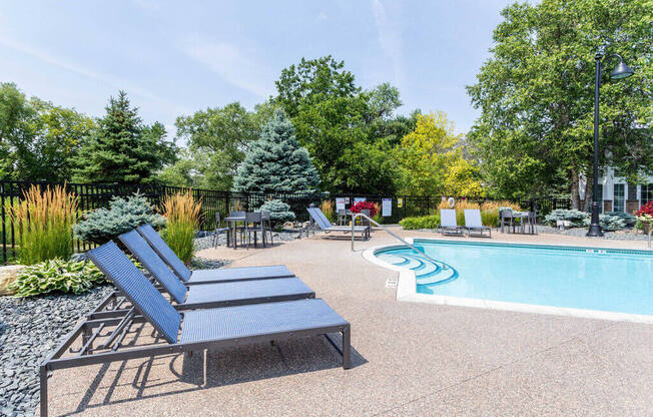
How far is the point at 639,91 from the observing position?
49.3 feet

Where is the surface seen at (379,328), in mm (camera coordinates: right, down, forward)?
(488, 1110, 2998)

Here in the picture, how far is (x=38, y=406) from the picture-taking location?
190 centimetres

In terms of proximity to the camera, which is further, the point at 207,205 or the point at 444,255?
the point at 207,205

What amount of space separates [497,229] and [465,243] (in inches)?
206

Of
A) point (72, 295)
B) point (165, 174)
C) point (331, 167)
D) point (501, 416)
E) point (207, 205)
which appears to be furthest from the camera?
point (165, 174)

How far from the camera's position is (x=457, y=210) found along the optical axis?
555 inches

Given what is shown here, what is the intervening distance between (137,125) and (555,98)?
24.3 meters

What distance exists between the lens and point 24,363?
2.37 m

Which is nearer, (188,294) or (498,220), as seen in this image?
(188,294)

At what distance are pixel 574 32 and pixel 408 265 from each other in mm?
17148

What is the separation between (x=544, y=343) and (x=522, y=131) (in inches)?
691

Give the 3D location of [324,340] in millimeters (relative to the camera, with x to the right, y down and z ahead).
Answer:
(-13, 1120, 2750)

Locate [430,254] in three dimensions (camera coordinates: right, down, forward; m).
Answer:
(2.86, 1.26, 8.91)

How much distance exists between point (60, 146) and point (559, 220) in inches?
1441

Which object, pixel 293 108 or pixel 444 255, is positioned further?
pixel 293 108

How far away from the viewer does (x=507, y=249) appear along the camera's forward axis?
9500 millimetres

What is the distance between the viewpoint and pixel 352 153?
22.0 m

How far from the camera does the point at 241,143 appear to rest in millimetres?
32125

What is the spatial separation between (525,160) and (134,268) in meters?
19.5

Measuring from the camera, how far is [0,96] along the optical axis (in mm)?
25359

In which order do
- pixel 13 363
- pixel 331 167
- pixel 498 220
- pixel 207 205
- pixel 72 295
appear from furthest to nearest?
pixel 331 167
pixel 498 220
pixel 207 205
pixel 72 295
pixel 13 363

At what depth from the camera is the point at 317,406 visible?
6.07 ft
